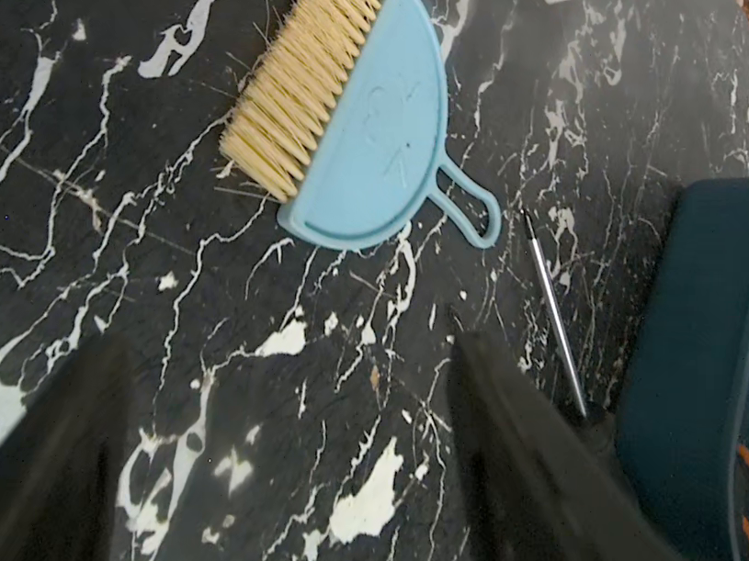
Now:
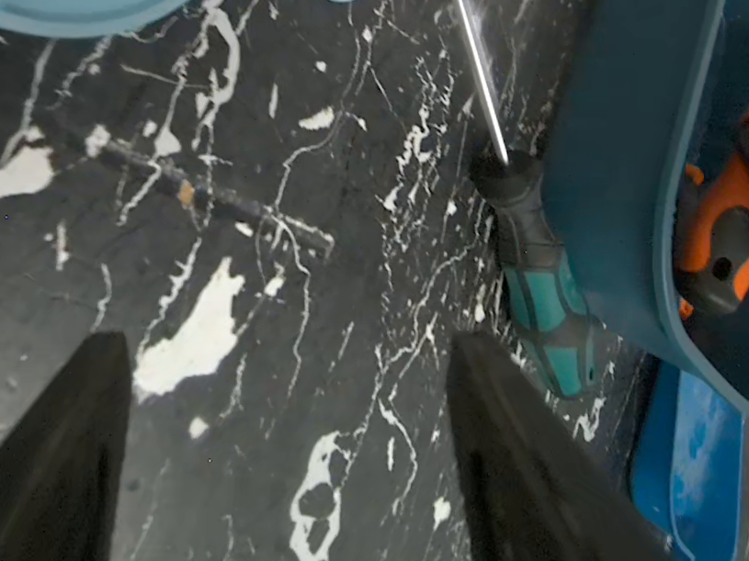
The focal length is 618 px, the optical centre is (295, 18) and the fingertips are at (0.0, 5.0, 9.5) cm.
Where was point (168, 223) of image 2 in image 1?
[363, 398]
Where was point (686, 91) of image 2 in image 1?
[738, 370]
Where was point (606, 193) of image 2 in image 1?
[673, 450]
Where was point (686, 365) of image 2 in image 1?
out of view
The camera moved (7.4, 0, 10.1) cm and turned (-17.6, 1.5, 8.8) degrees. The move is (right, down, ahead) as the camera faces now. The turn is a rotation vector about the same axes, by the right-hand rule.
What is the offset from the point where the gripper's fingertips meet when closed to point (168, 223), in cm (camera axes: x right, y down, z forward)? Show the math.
In image 1: (363, 398)
Lens distortion: small
Corrected for the turn = (363, 398) rotated by (17.6, -1.5, -8.8) degrees = (376, 161)
Shift in x = 376 - 168 = 208 px
Pixels from centre = 376 - 295 = 81 px
Depth = (focal length × move right - pixels from centre × move ahead) / shift = (618 × 7.4 - 81 × 10.1) / 208 = (4573.2 - 818.1) / 208 = 3755.1 / 208 = 18.1 cm
Right of the camera ≈ -3.7 cm
Down from the camera ≈ 5.6 cm
From the fingertips = (right, down, depth) - fingertips = (-3.7, 5.6, 18.1) - (0.0, 5.0, 9.5) = (-3.7, 0.6, 8.6) cm
Would closing now pinch that exact spot? no
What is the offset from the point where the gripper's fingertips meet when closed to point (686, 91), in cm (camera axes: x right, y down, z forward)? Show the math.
In image 1: (738, 370)
Lens distortion: small, but non-square pixels can throw off triangulation
Depth by eye ≈ 25.0 cm
Right of the camera ≈ 15.9 cm
Down from the camera ≈ 2.8 cm
From the fingertips = (right, down, depth) - fingertips = (15.9, 2.8, 25.0) - (0.0, 5.0, 9.5) = (15.9, -2.2, 15.5) cm
Would closing now pinch that exact spot? no
